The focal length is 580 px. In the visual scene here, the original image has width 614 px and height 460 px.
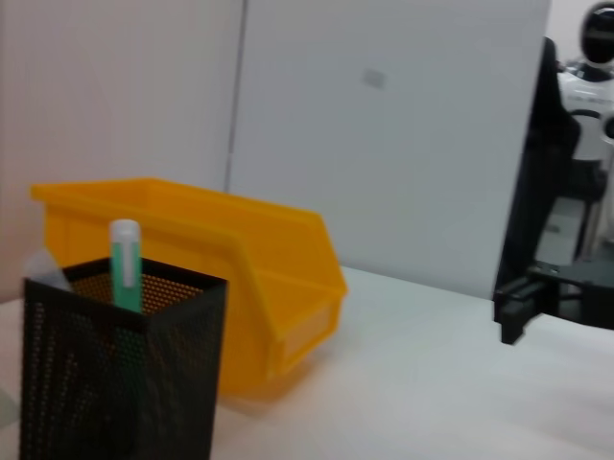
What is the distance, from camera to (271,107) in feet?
2.736

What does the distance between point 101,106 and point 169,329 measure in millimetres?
405

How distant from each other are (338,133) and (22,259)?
436 mm

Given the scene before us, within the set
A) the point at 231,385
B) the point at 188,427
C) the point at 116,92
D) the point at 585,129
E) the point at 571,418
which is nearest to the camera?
the point at 188,427

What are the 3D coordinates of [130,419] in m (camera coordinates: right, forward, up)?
(-0.074, 0.259, -0.082)

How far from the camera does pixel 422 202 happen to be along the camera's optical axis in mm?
786

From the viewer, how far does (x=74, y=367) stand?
0.268m

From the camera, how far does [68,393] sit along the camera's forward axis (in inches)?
10.68

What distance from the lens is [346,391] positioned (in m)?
0.450

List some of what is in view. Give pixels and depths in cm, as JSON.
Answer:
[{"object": "pen holder", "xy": [121, 369], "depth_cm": 25.7}, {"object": "trash can", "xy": [239, 277], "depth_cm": 38.1}]

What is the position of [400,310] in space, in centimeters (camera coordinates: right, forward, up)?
(11.4, 66.5, -8.9)

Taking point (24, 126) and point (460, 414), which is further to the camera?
point (24, 126)

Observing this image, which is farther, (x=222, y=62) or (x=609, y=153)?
(x=609, y=153)

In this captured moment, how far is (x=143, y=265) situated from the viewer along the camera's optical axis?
331 mm

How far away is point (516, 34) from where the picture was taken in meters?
0.720

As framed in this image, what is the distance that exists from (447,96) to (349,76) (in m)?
0.133

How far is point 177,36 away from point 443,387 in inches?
19.43

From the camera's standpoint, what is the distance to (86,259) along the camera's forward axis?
432mm
